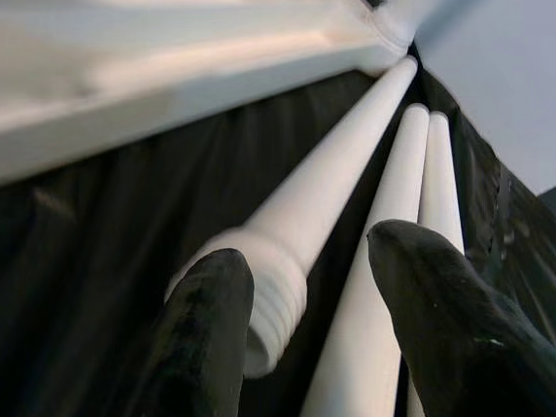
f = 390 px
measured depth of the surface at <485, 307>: 6.1 cm
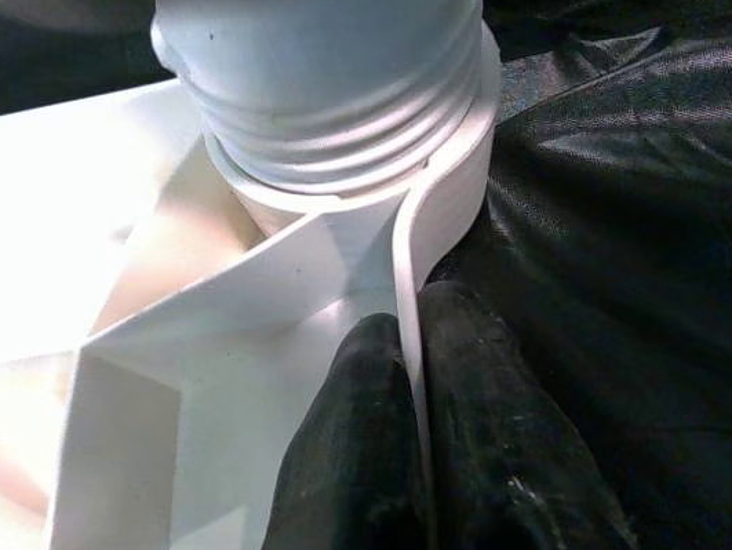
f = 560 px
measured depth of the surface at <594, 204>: 11.8 cm
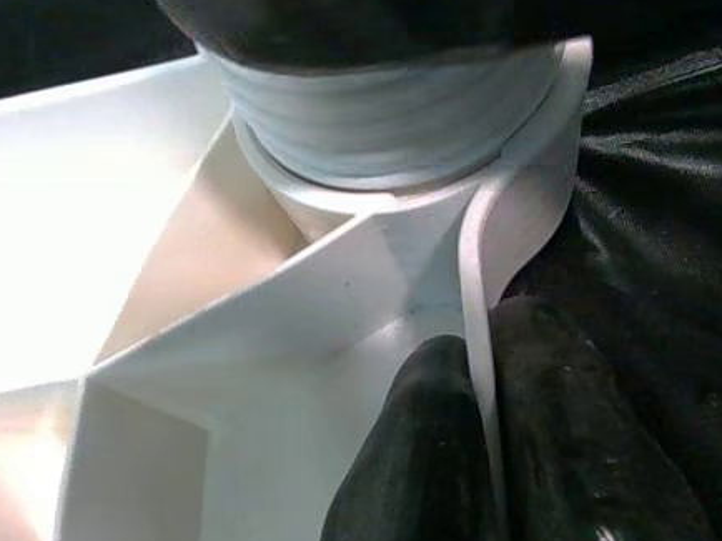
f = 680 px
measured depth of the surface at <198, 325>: 10.4 cm
